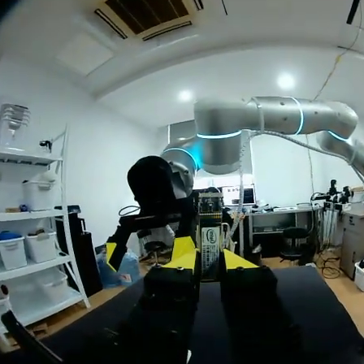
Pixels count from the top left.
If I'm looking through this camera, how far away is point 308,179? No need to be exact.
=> 92 in
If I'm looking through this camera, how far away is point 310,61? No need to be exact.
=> 45 in
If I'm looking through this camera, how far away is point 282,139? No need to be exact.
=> 102 in
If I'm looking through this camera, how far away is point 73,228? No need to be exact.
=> 63 in
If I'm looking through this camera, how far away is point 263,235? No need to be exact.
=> 92 in
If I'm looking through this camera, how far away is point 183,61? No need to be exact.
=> 61 in
